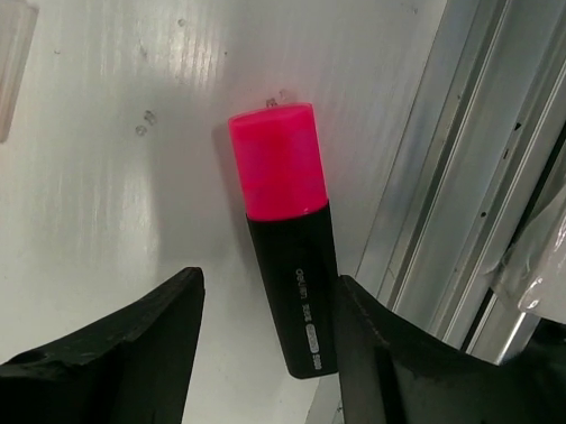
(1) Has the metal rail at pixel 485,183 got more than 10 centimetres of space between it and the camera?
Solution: Yes.
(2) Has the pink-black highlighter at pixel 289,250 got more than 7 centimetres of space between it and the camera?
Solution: Yes.
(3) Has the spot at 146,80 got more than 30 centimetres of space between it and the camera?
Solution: No.
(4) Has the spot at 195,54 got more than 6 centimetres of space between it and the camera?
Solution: Yes.
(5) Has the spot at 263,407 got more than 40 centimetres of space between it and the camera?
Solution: No.
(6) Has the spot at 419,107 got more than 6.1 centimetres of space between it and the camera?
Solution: Yes.
